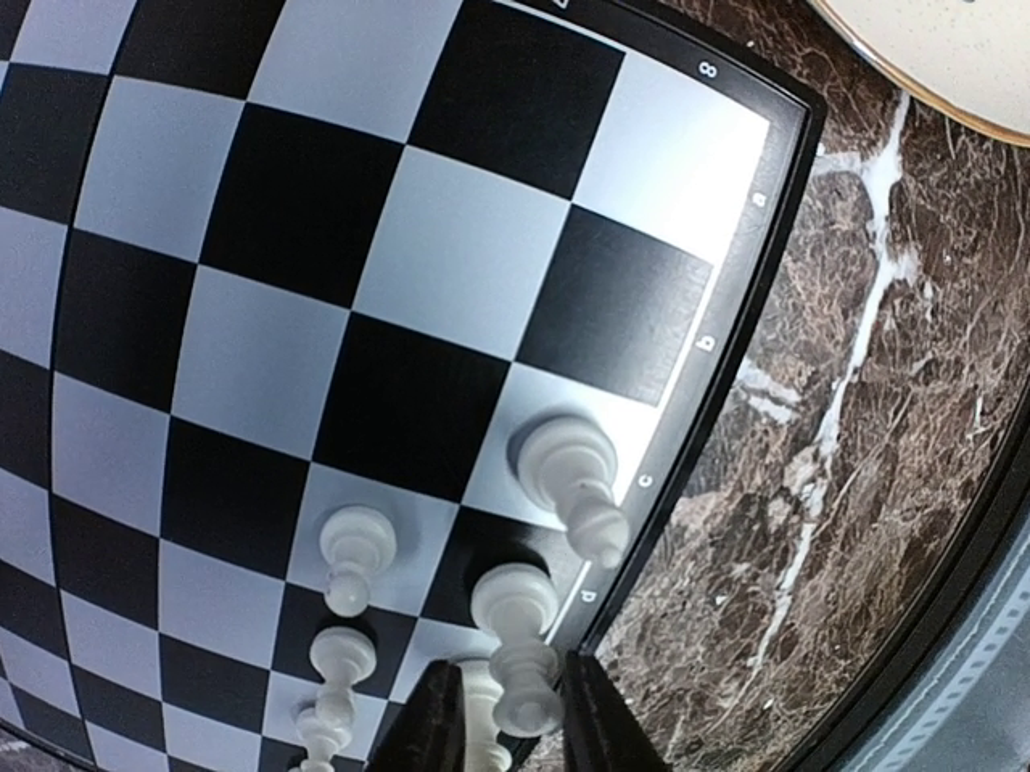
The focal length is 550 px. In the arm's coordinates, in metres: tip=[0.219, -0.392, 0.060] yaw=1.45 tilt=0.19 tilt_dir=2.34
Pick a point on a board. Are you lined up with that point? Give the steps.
Board: pixel (324, 245)
Going straight down, the gripper lands at: (514, 680)
Error right in the image ~ -0.030 m
Error up in the image ~ 0.077 m
Image right, in the arm's axes = (cos(yaw), sin(yaw)) = (cos(1.45), sin(1.45)) = (0.121, 0.993)
Image up, in the arm's axes = (-sin(yaw), cos(yaw)) = (-0.993, 0.121)
Move = error right * image right + error up * image up = -0.030 * (0.121, 0.993) + 0.077 * (-0.993, 0.121) = (-0.080, -0.020) m
New position = tip + move = (0.219, -0.392) + (-0.080, -0.020) = (0.139, -0.412) m
Length of the move = sqrt((-0.080)**2 + (-0.020)**2) = 0.082 m
Lined up (within 0.02 m)? 0.082 >= 0.02, so no
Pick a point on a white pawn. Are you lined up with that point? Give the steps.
White pawn: pixel (359, 539)
Going straight down, the gripper lands at: (514, 680)
Error right in the image ~ -0.029 m
Error up in the image ~ 0.020 m
Image right, in the arm's axes = (cos(yaw), sin(yaw)) = (cos(1.45), sin(1.45)) = (0.121, 0.993)
Image up, in the arm's axes = (-sin(yaw), cos(yaw)) = (-0.993, 0.121)
Move = error right * image right + error up * image up = -0.029 * (0.121, 0.993) + 0.020 * (-0.993, 0.121) = (-0.023, -0.026) m
New position = tip + move = (0.219, -0.392) + (-0.023, -0.026) = (0.196, -0.418) m
Length of the move = sqrt((-0.023)**2 + (-0.026)**2) = 0.035 m
Lined up (within 0.02 m)? 0.035 >= 0.02, so no
